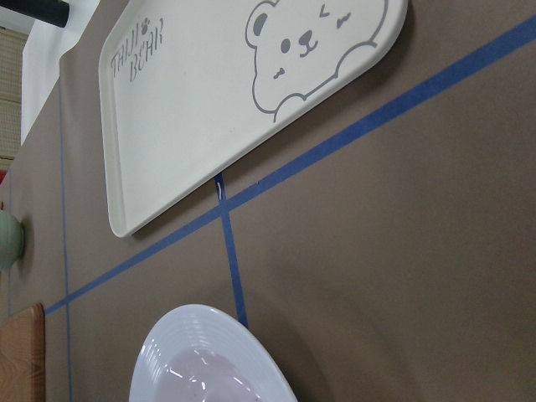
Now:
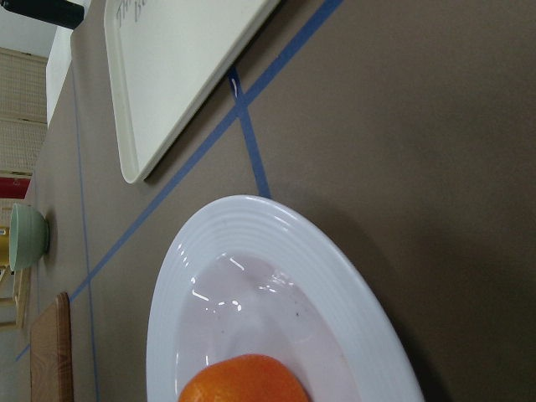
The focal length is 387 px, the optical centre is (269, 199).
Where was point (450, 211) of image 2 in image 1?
[370, 360]
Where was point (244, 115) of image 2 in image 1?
[225, 218]
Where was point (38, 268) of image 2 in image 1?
[11, 269]
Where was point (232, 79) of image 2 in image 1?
[218, 182]
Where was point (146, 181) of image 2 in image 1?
[132, 235]
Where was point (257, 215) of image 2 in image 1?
[231, 333]
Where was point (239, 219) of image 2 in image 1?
[216, 328]
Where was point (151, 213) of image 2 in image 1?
[134, 264]
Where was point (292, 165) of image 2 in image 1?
[262, 277]
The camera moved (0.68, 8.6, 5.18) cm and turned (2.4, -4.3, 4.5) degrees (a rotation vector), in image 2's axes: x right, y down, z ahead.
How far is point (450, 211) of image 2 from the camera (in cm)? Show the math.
Same point in image 1: (370, 360)
Lens distortion: small
Without the rotation = (370, 360) rotated by (-2.4, 4.3, -4.5) degrees = (418, 374)
Disparity in y = 374 - 211 = 163 px
Pixels from centre = 374 - 199 = 175 px
Depth = (focal length * move down - pixels from centre * move ahead) / disparity = (387 * 8.6 - 175 * 5.18) / 163 = (3328.2 - 906.5) / 163 = 2421.7 / 163 = 14.9 cm
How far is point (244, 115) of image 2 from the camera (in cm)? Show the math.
Same point in image 1: (225, 218)
Lens distortion: small
Without the rotation = (225, 218) rotated by (-2.4, 4.3, -4.5) degrees = (256, 236)
Disparity in y = 236 - 115 = 121 px
Pixels from centre = 236 - 199 = 37 px
Depth = (focal length * move down - pixels from centre * move ahead) / disparity = (387 * 8.6 - 37 * 5.18) / 121 = (3328.2 - 191.66) / 121 = 3136.54 / 121 = 25.9 cm
